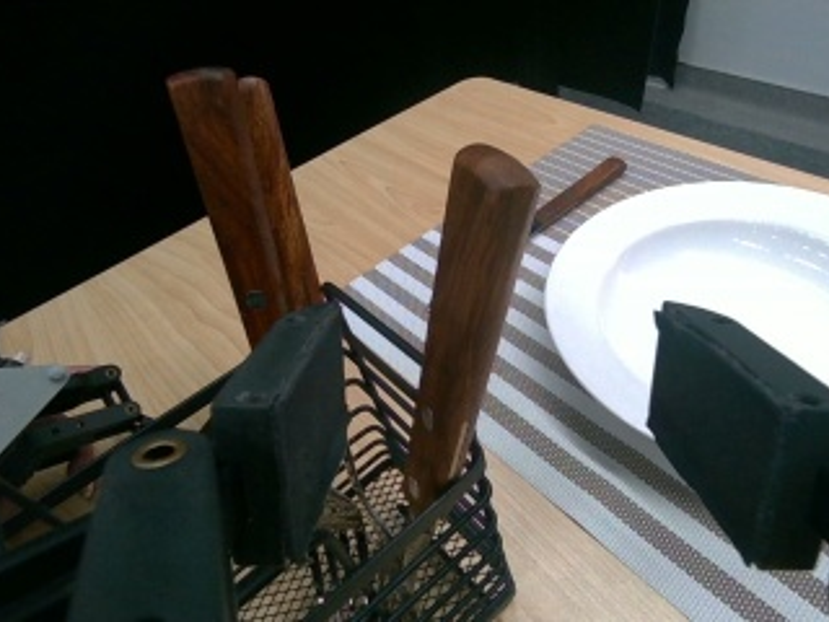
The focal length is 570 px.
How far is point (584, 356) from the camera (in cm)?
28.3
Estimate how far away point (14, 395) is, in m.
0.210
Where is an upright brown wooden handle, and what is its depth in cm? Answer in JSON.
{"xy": [467, 312], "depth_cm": 10.3}
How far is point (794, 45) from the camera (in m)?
1.552
